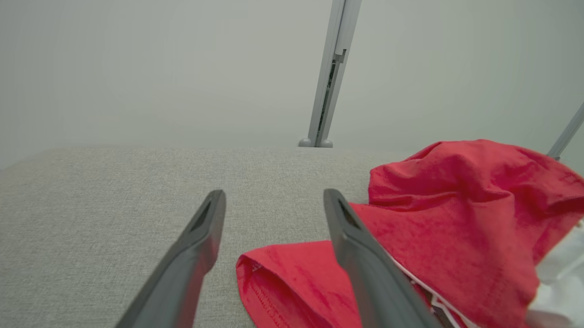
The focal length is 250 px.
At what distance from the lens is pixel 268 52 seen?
629mm

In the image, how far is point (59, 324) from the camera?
0.148m

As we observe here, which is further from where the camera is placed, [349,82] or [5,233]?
[349,82]

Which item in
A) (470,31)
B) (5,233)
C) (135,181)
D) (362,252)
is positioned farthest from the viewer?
(470,31)

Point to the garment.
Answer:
(461, 223)

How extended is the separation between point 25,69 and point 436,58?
107.9 centimetres

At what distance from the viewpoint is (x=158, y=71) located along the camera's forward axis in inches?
23.85

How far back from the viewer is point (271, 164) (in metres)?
0.364

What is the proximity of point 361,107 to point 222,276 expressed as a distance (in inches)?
26.87

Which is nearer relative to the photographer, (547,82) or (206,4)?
(206,4)

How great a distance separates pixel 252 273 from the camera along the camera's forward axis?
189 mm

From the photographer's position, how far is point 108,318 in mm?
156

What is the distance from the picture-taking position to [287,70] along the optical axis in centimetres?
66.2

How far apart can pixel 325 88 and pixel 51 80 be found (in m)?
0.714

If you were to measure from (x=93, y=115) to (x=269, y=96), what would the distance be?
48.0 cm

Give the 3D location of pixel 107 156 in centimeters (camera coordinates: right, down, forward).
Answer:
(-26.5, -1.1, 34.0)

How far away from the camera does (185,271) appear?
2.63 inches

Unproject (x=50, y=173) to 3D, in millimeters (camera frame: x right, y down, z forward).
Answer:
(-307, 12, 291)
